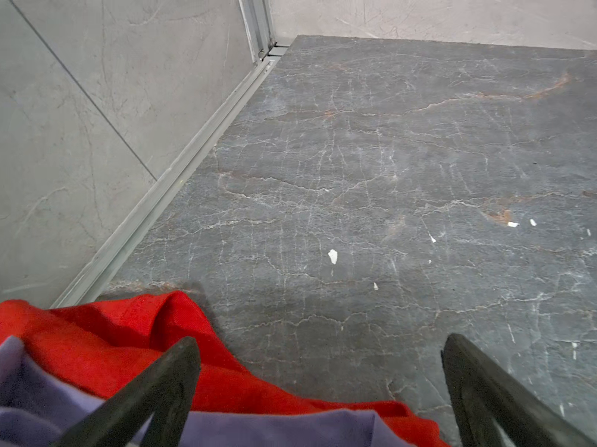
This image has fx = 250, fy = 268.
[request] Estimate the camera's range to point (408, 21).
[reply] About 33.4 cm
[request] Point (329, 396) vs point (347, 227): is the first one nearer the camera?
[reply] Yes
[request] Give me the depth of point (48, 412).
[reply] About 11.9 cm
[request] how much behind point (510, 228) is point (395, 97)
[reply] About 9.8 cm
